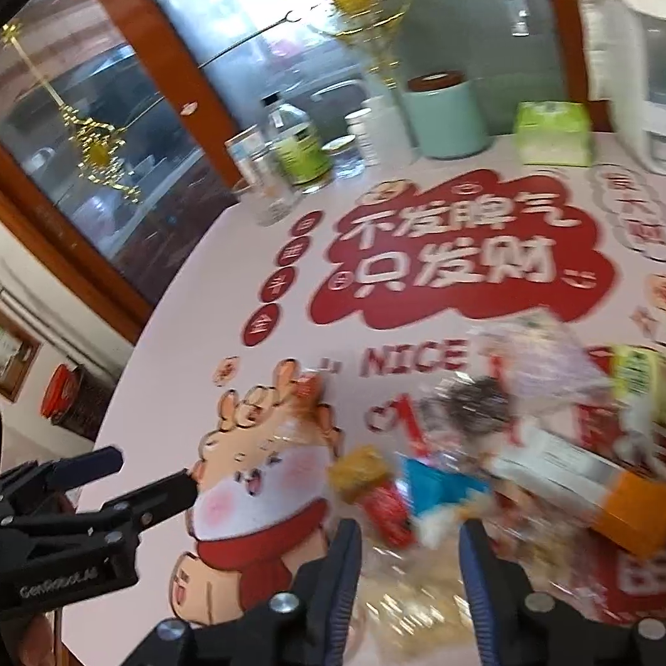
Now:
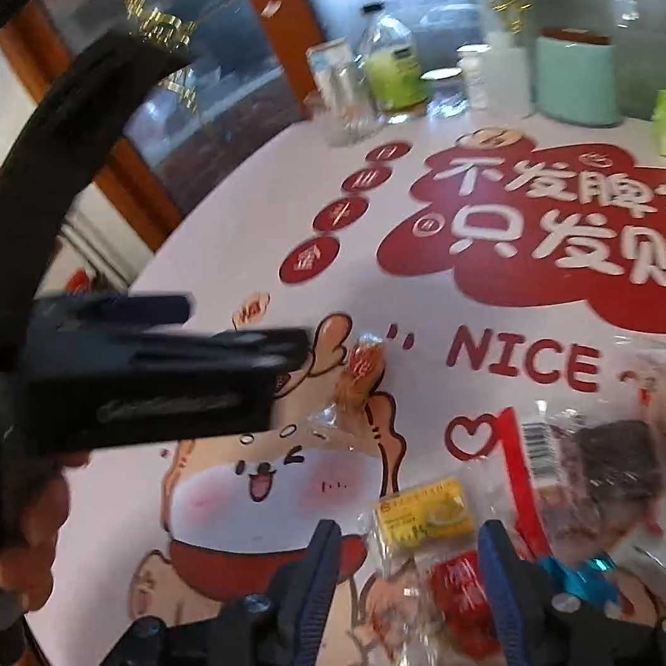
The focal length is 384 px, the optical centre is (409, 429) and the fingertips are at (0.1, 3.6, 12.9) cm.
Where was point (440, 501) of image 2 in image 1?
[363, 457]
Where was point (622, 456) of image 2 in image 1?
[484, 404]
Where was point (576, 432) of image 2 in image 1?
[451, 397]
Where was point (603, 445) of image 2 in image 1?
[470, 400]
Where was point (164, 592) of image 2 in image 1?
[196, 582]
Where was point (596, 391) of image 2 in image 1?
[464, 366]
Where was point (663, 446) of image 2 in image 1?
[509, 389]
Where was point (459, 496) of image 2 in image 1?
[374, 452]
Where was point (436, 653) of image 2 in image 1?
[377, 553]
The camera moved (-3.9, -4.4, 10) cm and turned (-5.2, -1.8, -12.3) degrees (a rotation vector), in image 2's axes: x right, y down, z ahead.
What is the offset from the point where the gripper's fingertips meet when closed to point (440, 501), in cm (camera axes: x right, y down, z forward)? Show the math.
Match in image 1: (363, 457)
Lens distortion: small
With the camera's turn undone = (363, 457) rotated by (5.2, 1.8, 12.3) degrees = (374, 413)
Parallax in y = 413 - 501 = -88 px
Pixels from centre = 413 - 429 = -16 px
Depth = (focal length * move down - pixels from centre * move ahead) / parallax = (384 * (-4.4) - (-16) * 10) / (-88) = (-1689.6 - (-160)) / (-88) = -1529.6 / (-88) = 17.4 cm
Right of the camera = (x - centre x) * depth / focal length = (440 - 409) * 17.4 / 384 = 1.4 cm
Down from the camera = (y - centre y) * depth / focal length = (501 - 429) * 17.4 / 384 = 3.3 cm
From the fingertips = (right, down, depth) - fingertips = (1.4, 3.3, 17.4) - (0.1, 3.6, 12.9) = (1.3, -0.3, 4.5) cm
Would closing now pinch that exact spot? no
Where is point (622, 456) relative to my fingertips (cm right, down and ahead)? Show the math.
Match in image 1: (484, 404)
Lens distortion: too large to triangulate
Depth by eye: about 16.3 cm
Right of the camera: about 10.2 cm
Down from the camera: about 1.3 cm
From the fingertips = (right, down, depth) - fingertips = (10.2, 1.3, 16.3) - (0.1, 3.6, 12.9) = (10.1, -2.3, 3.4) cm
Would closing now pinch that exact spot? no
